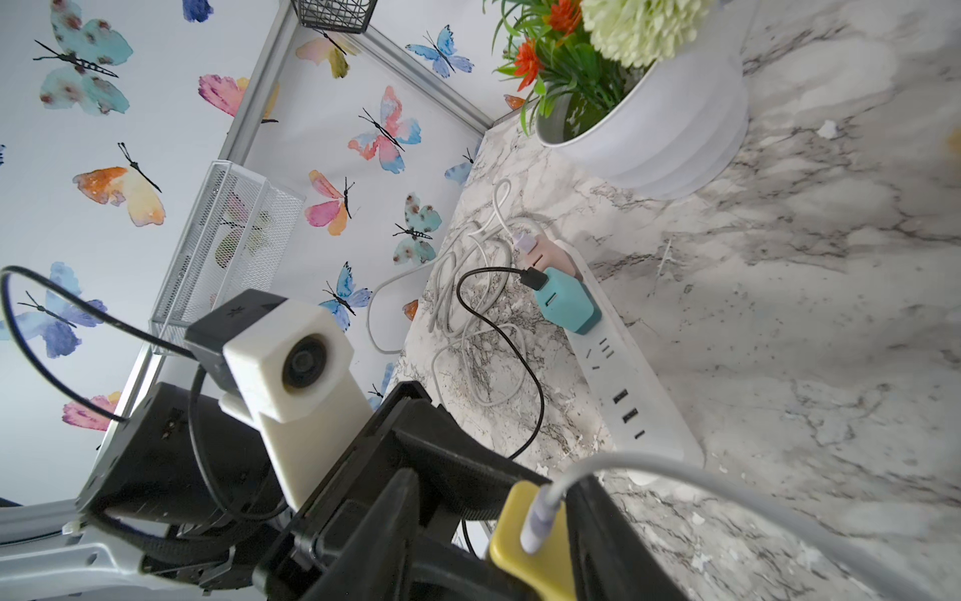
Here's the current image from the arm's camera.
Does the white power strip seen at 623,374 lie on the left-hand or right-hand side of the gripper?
Right.

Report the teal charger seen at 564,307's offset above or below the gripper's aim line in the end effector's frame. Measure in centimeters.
Down 3.3 centimeters.

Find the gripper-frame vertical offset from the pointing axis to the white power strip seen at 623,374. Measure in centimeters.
Down 6.5 centimeters.

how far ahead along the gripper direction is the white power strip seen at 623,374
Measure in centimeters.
Approximately 13.0 centimeters.

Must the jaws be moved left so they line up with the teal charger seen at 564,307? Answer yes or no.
No.

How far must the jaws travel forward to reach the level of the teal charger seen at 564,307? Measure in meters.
Approximately 0.165 meters.

